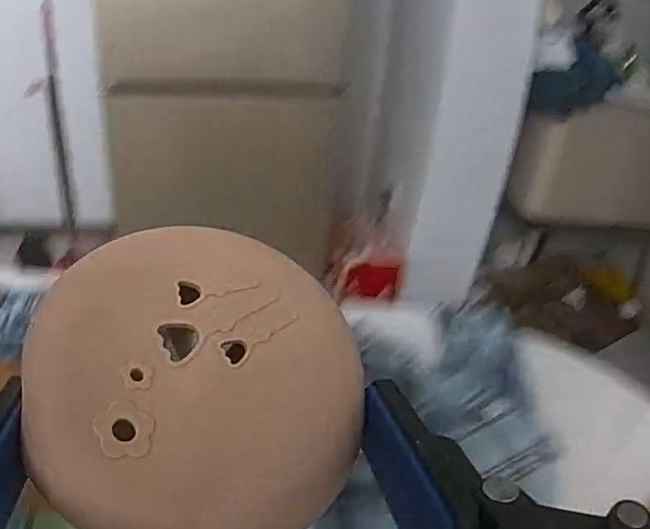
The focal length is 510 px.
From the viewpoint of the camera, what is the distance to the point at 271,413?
10.0 centimetres

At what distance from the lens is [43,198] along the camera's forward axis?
1.59m

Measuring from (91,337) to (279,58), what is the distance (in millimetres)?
992

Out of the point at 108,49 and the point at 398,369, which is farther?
the point at 108,49

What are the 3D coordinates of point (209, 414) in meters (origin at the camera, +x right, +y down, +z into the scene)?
(-0.022, 0.031, 0.099)

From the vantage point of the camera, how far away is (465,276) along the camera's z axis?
151.7 cm

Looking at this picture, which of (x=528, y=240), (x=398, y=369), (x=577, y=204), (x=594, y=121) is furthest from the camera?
(x=528, y=240)

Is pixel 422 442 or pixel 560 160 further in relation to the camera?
pixel 560 160

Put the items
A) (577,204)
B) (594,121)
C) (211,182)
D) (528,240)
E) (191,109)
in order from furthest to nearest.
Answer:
1. (528,240)
2. (577,204)
3. (594,121)
4. (211,182)
5. (191,109)

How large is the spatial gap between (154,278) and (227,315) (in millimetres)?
19

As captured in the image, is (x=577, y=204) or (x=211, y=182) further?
(x=577, y=204)

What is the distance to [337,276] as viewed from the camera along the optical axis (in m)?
1.43

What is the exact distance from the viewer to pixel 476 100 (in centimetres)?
119.0

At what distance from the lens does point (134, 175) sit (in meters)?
1.09

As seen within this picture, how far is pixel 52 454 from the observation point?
84 millimetres

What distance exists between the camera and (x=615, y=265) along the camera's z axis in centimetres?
206.5

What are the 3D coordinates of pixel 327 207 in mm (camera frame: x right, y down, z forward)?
(7, -135, 1211)

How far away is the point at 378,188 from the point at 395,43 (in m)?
0.47

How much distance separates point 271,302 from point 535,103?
1.35 meters

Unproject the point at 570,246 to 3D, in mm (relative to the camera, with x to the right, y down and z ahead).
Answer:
(1080, -69, 2035)

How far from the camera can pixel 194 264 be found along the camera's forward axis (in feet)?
0.38

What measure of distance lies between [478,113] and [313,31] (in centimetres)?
48.3
